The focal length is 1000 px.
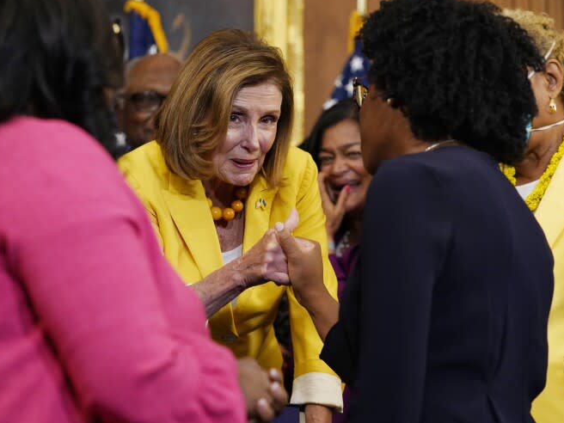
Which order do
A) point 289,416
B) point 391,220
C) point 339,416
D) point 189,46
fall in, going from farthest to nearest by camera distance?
1. point 189,46
2. point 339,416
3. point 289,416
4. point 391,220

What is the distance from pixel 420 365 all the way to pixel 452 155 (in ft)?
1.31

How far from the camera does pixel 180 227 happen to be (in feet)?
9.25

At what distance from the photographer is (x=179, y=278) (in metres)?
1.38

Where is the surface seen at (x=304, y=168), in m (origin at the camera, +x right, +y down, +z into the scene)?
(0.07, -0.13, 3.11)

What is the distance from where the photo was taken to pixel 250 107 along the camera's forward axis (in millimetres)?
2903

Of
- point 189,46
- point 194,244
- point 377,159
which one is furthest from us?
point 189,46

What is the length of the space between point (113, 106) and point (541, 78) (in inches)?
75.9

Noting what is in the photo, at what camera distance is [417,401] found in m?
1.67

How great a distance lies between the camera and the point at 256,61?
114 inches

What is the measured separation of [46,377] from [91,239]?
0.18 meters

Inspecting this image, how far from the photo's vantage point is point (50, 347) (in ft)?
3.96

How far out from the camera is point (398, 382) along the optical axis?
166 centimetres

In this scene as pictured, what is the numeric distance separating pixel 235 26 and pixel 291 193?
2.51 metres

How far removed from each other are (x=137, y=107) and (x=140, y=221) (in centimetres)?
327

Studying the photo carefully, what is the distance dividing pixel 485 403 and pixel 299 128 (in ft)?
11.4

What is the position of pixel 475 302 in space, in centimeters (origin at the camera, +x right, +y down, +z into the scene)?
(34, 16, 173)

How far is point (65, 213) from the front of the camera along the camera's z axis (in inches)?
45.3

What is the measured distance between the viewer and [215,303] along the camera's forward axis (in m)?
2.63

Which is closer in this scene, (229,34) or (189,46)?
(229,34)

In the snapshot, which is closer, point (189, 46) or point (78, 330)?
point (78, 330)

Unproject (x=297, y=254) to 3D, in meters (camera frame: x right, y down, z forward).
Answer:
(0.04, 0.11, 2.47)

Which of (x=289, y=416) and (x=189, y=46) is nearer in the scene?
(x=289, y=416)
